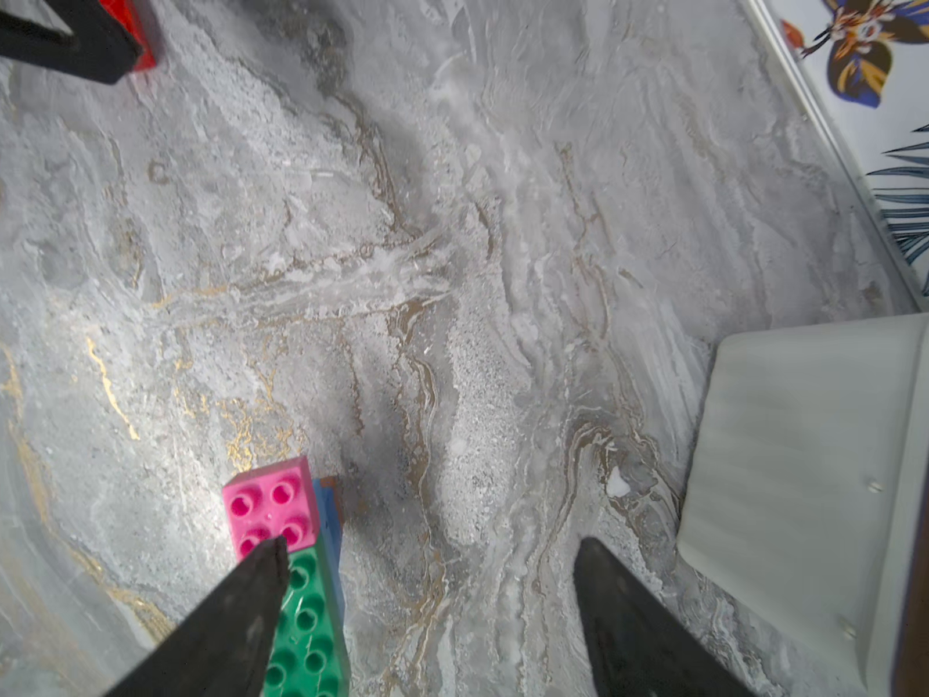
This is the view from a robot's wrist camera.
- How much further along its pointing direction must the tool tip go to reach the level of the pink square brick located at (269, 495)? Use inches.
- 2 inches
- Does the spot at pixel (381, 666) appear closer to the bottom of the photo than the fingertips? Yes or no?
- Yes
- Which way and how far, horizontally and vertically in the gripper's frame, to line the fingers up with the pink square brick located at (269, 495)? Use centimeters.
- Left 7 centimeters, then down 3 centimeters
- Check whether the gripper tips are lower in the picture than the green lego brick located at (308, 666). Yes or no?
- No
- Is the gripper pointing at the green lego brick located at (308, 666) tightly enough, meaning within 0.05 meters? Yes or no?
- No
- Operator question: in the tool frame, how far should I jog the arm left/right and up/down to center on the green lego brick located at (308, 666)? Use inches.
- Left 2 inches, then down 3 inches
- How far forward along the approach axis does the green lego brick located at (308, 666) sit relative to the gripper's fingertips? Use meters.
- 0.02 meters
